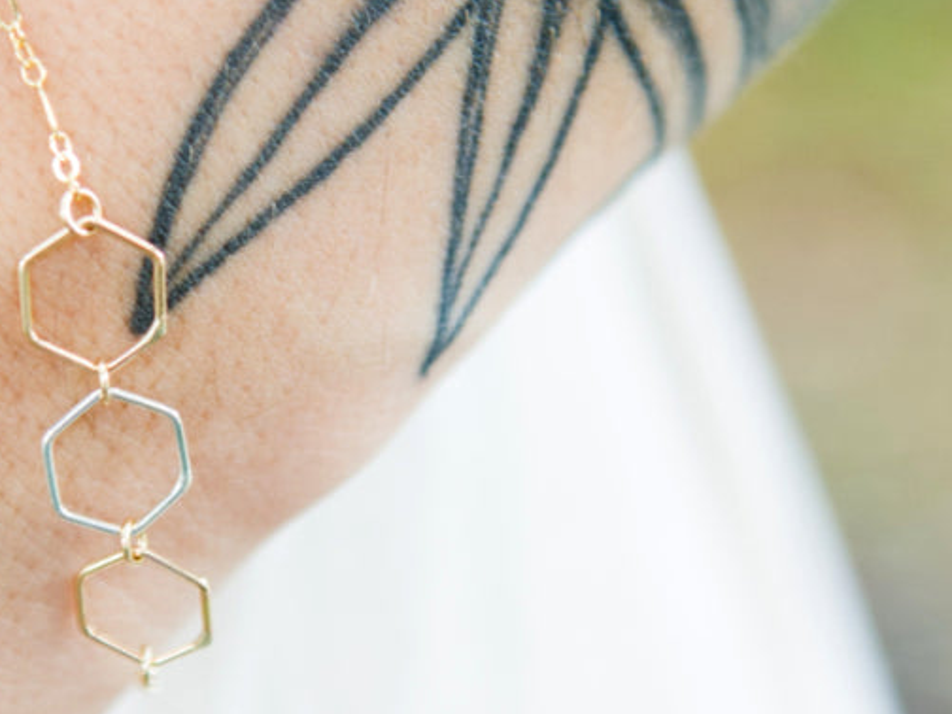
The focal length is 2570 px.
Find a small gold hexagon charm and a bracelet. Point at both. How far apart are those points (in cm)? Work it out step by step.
Small gold hexagon charm: at (85, 237), depth ≈ 19.0 cm
Bracelet: at (67, 235), depth ≈ 18.9 cm
Gap in the image plane ≈ 0.1 cm
Depth gap = 19.0 − 18.9 = 0.1 cm
Distance = √(gap in the image plane² + depth gap²) = √(0.1² + 0.1²) = 0.1 cm
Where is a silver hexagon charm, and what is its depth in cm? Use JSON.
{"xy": [82, 414], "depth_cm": 19.2}
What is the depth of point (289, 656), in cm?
23.7
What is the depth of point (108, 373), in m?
0.191
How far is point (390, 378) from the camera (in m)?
0.200
